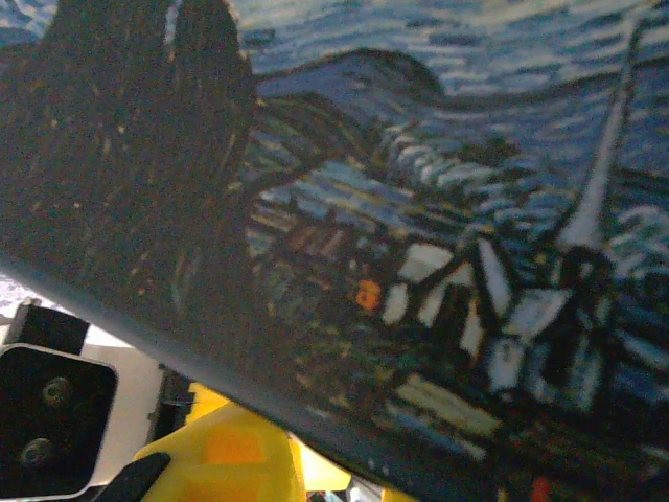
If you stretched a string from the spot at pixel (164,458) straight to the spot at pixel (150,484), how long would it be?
The distance is about 0.004 meters.
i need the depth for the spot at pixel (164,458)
That's 0.062 meters.
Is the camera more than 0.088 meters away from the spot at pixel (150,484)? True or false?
False.
